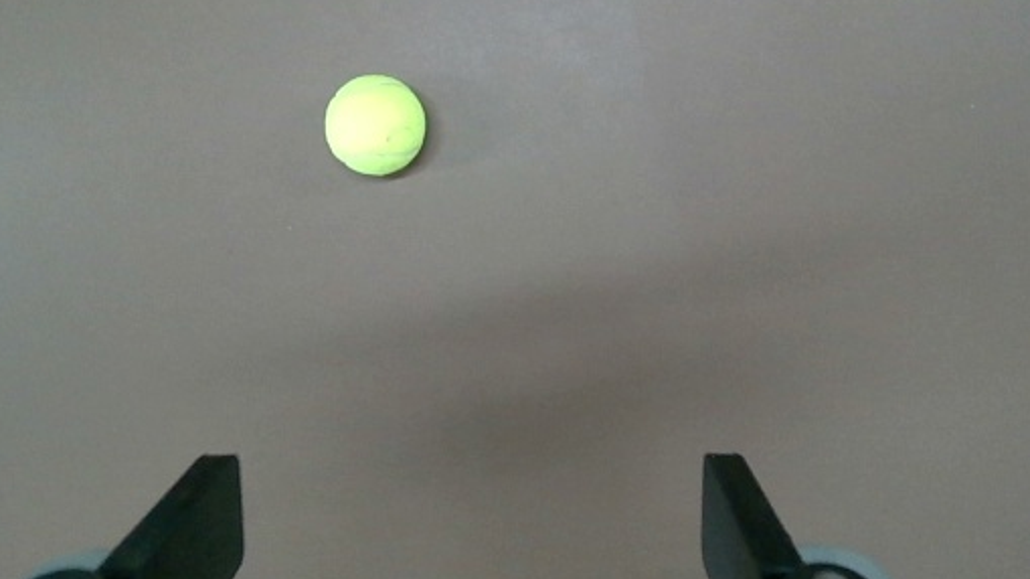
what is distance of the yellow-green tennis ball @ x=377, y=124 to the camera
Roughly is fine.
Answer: Estimated at 55 centimeters.
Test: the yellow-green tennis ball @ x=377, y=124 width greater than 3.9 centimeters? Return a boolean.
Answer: True
